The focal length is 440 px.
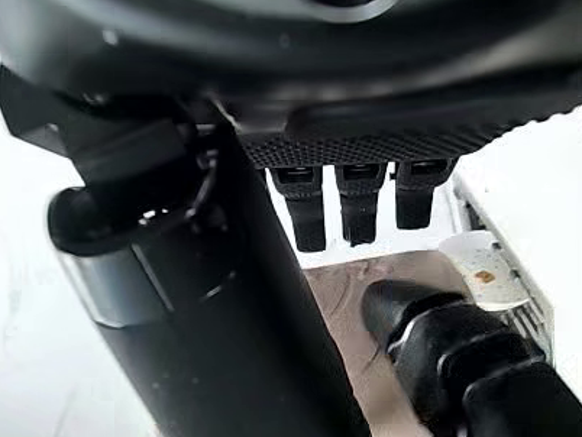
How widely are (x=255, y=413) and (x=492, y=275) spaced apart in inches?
26.87

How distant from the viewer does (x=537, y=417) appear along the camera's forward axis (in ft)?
0.301

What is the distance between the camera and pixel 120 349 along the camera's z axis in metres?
0.062

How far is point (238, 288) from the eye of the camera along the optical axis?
6.1 cm

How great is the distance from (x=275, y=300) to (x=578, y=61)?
0.048 m

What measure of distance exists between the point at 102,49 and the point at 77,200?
21 millimetres

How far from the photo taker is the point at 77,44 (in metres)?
0.051

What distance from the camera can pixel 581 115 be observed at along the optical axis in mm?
339

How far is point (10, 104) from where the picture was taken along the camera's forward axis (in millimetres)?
59

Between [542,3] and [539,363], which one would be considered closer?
[542,3]

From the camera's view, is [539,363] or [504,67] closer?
[504,67]

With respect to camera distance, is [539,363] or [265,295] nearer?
[265,295]

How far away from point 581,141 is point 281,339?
37.4 centimetres

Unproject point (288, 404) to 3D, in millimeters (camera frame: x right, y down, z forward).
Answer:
(0, 30, 68)

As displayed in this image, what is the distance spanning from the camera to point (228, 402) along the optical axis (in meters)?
0.065

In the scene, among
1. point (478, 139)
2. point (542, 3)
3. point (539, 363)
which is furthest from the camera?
point (539, 363)

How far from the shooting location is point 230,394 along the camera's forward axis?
0.064 m

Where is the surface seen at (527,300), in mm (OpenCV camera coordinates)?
(336, 116, 605)

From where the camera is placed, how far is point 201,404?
64 millimetres

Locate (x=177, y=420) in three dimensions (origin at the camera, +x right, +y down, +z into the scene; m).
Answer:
(-0.018, 0.031, 0.065)

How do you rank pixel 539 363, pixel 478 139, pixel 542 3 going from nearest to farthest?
1. pixel 542 3
2. pixel 478 139
3. pixel 539 363
